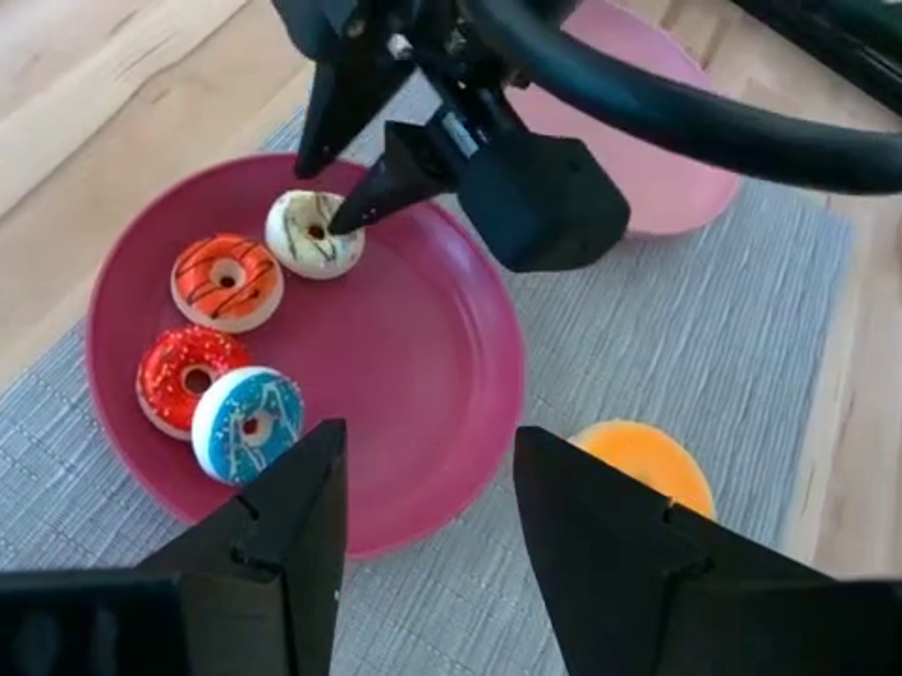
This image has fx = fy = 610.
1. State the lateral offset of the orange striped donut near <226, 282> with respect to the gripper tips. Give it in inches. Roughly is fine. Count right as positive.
-3
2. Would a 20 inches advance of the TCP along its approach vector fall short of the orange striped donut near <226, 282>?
No.
